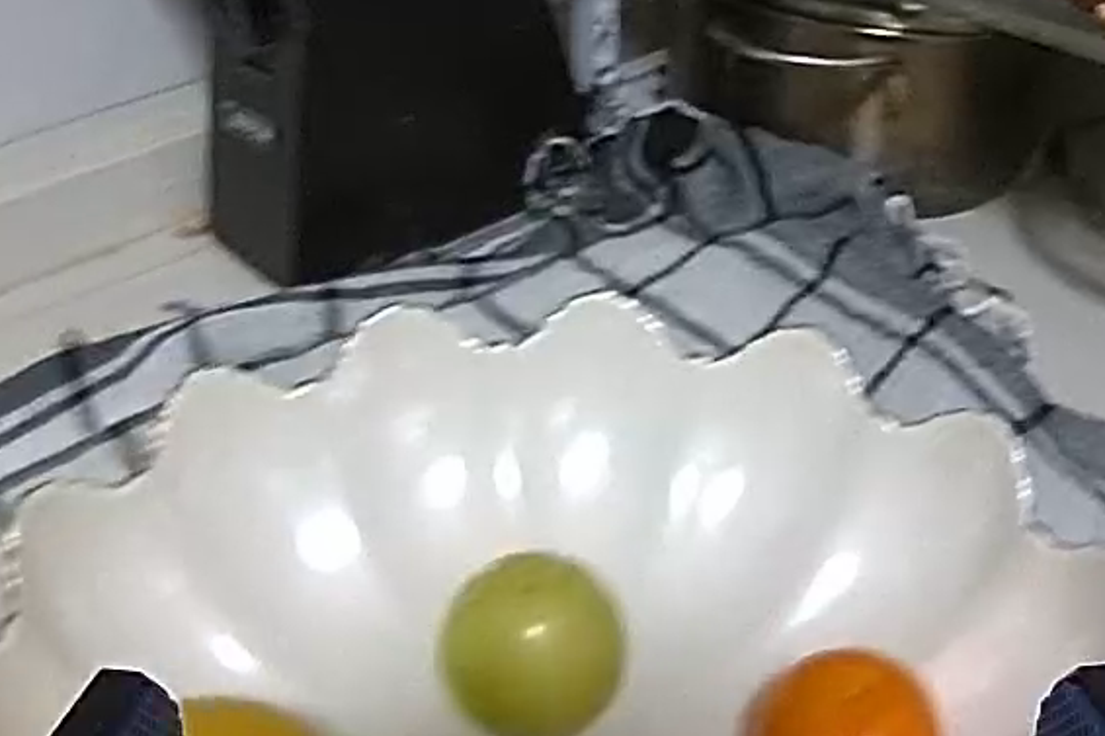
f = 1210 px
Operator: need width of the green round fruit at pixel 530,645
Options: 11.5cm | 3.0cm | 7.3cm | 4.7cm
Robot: 4.7cm
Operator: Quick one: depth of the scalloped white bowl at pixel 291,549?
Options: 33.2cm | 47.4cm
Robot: 33.2cm
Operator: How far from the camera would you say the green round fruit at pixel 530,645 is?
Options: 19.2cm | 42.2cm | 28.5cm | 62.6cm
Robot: 28.5cm
